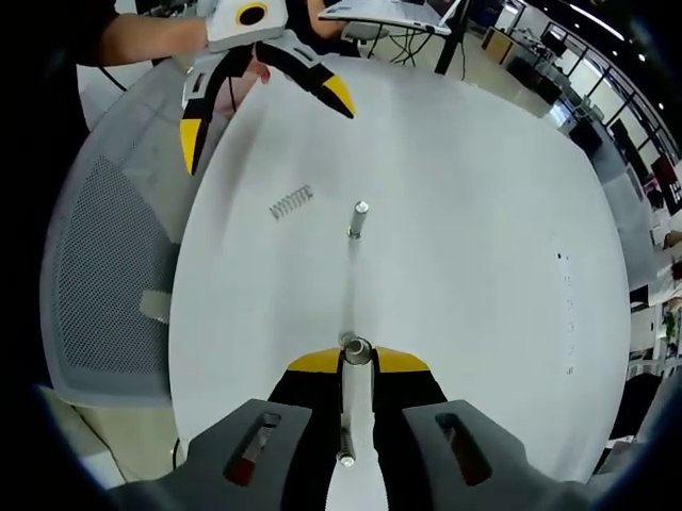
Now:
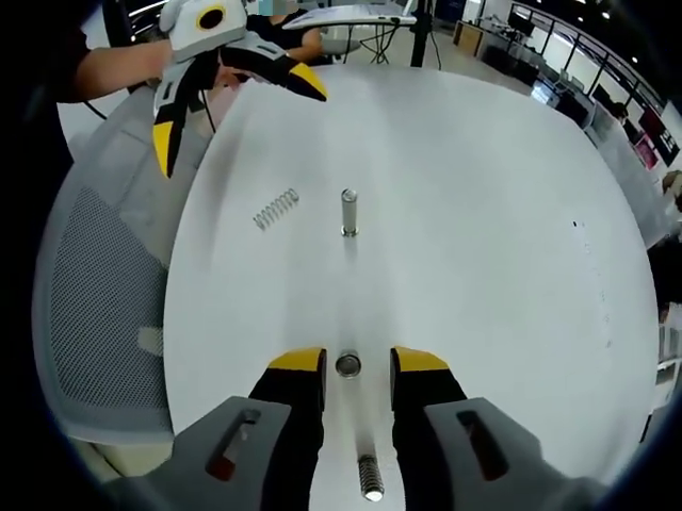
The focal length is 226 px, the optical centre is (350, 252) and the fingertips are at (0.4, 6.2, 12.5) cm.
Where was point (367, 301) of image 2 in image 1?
[362, 300]
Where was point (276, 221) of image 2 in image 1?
[290, 213]
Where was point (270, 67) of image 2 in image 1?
[303, 73]
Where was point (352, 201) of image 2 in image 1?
[363, 213]
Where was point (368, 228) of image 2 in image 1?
[372, 233]
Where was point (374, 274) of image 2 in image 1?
[371, 275]
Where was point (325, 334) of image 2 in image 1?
[323, 328]
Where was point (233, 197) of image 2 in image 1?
[249, 182]
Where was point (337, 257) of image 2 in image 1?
[340, 255]
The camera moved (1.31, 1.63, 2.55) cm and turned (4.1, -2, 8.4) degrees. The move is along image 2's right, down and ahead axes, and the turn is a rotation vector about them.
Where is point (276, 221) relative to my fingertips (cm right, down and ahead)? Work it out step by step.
In image 1: (290, 213)
Lens distortion: too large to triangulate
Depth ≈ 22.4 cm
Right of the camera ≈ -7.6 cm
Down from the camera ≈ -3.2 cm
From the fingertips = (right, down, depth) − fingertips = (-7.6, -3.2, 22.4) − (0.4, 6.2, 12.5) = (-8.0, -9.4, 9.9) cm
Between the fingers? no
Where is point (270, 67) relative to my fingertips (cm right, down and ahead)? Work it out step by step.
In image 1: (303, 73)
Lens distortion: too large to triangulate
Depth ≈ 14.7 cm
Right of the camera ≈ -7.4 cm
Down from the camera ≈ -17.1 cm
From the fingertips = (right, down, depth) − fingertips = (-7.4, -17.1, 14.7) − (0.4, 6.2, 12.5) = (-7.8, -23.3, 2.2) cm
Between the fingers? no
